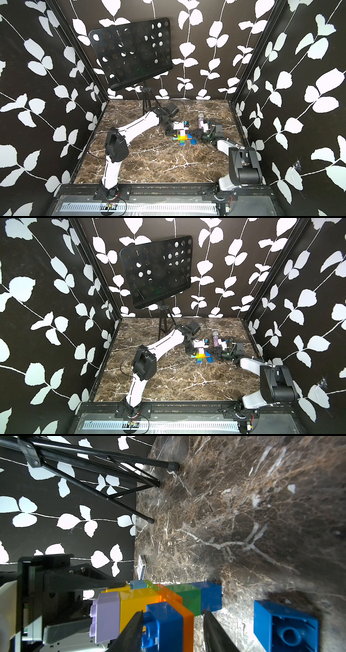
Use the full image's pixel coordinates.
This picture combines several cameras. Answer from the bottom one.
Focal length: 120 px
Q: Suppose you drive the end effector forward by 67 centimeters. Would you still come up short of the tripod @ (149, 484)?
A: No.
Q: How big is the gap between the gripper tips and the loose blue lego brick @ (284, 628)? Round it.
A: The fingertips are 9 centimeters from the loose blue lego brick @ (284, 628).
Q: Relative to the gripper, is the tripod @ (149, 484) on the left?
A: Yes.
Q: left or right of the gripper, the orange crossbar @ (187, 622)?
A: Pretty sure it's right.
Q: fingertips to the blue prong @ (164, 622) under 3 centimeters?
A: Yes.
